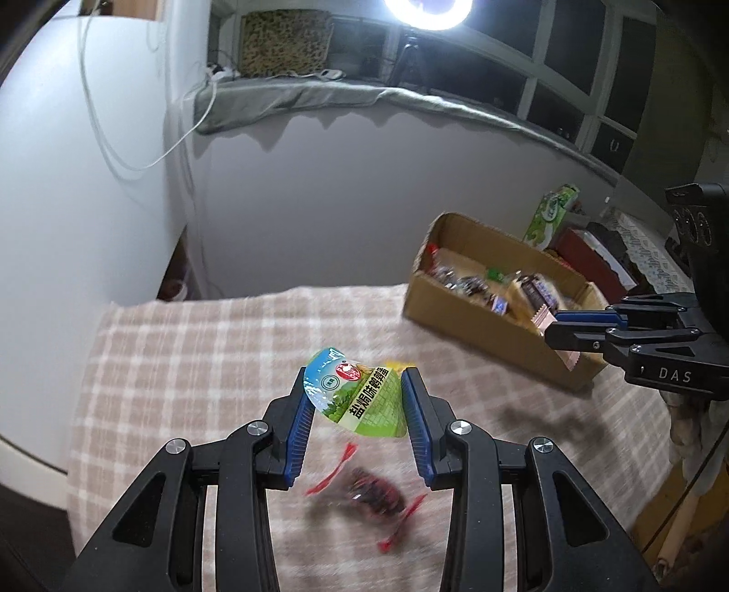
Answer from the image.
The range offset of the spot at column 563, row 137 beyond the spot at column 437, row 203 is 598 millimeters.
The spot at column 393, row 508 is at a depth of 154 millimeters.
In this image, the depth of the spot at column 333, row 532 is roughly 155 millimeters.
